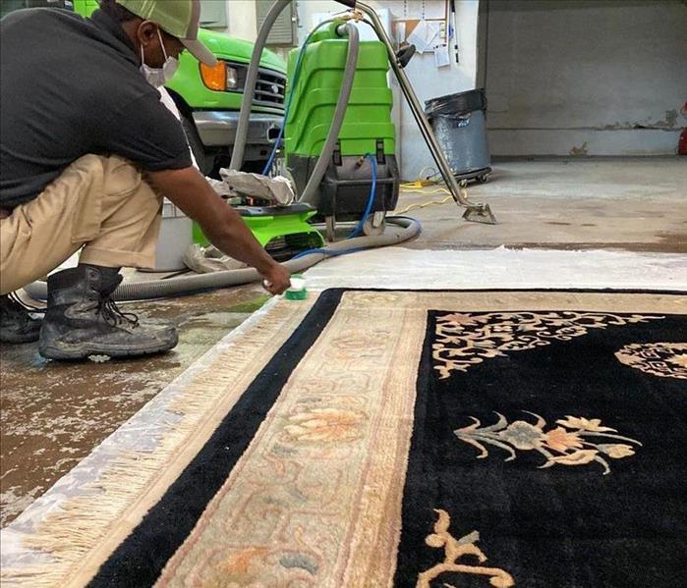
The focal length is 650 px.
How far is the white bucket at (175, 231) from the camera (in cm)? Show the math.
Opposite edges: (170, 201), (158, 271)
True size ≈ 24.9 cm
Size in pixels = √((170 − 158)² + (271 − 201)²) = 71 px
Depth = focal length × true size ÷ size in pixels = 650 × 24.9 ÷ 71 = 228.0 cm
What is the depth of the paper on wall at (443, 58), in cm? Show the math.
Opposite edges: (442, 45), (442, 68)
True size ≈ 20.1 cm
Size in pixels = 68 − 45 = 23 px
Depth = focal length × true size ÷ size in pixels = 650 × 20.1 ÷ 23 = 568.0 cm
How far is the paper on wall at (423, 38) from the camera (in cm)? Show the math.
Opposite edges: (434, 23), (416, 51)
True size ≈ 28.5 cm
Size in pixels = √((434 − 416)² + (51 − 23)²) = 33 px
Depth = focal length × true size ÷ size in pixels = 650 × 28.5 ÷ 33 = 561.4 cm
